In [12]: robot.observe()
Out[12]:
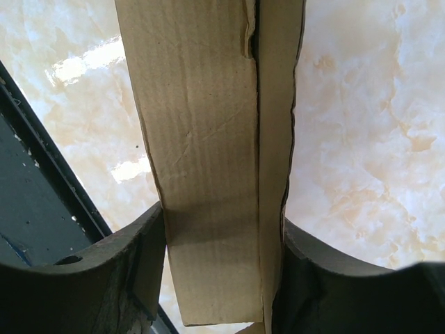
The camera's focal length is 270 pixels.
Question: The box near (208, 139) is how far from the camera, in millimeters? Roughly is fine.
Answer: Roughly 115 mm.

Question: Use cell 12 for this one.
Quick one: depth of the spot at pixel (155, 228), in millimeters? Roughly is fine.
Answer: Looks like 110 mm.

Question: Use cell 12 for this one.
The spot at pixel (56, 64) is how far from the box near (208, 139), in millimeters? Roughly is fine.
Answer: They're about 138 mm apart.

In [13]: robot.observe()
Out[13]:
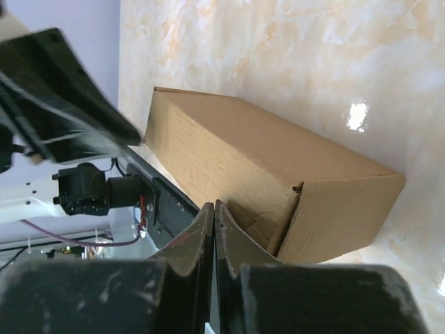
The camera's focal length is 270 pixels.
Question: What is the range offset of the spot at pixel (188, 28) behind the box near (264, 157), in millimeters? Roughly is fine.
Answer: The spot at pixel (188, 28) is 239 mm farther back.

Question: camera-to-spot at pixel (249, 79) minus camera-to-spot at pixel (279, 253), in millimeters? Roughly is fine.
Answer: Roughly 149 mm.

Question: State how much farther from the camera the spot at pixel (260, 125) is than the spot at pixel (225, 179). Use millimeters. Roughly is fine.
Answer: Looks like 51 mm.

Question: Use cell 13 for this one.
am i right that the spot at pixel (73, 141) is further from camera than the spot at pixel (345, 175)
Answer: yes

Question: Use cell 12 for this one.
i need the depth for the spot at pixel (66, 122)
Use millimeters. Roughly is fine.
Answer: Looks like 199 mm.

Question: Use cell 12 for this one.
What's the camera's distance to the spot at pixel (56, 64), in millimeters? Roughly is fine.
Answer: 182 mm from the camera.

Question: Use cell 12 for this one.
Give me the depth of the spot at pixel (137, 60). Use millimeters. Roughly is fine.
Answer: It's about 103 mm away.

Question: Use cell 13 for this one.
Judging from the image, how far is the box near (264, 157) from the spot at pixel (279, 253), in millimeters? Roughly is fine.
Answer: Around 45 mm, point to point.

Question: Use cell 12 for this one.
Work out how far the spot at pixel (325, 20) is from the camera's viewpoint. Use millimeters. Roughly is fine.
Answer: Its depth is about 182 mm.

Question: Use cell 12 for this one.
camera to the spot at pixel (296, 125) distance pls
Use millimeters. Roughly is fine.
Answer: That's 212 mm.

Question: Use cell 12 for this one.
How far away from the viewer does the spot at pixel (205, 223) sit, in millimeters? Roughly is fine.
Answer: About 132 mm from the camera.

